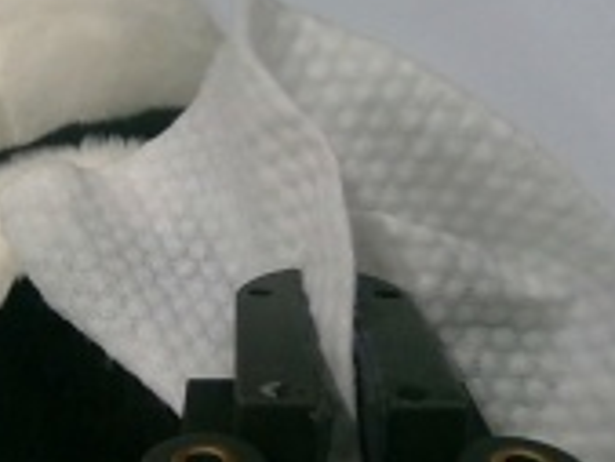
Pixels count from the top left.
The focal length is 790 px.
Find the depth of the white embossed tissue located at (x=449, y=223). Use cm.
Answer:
About 12.3 cm.
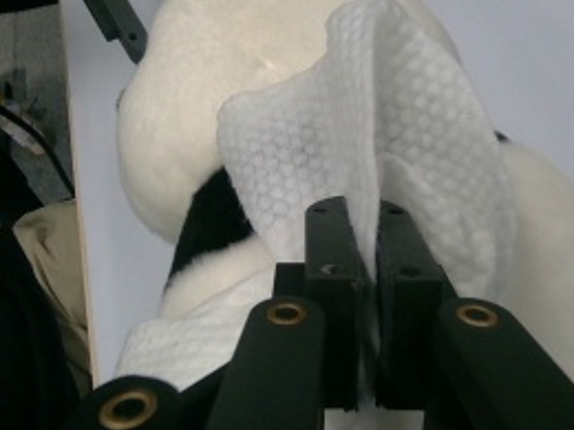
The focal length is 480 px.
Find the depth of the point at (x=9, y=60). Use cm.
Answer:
About 146.0 cm.
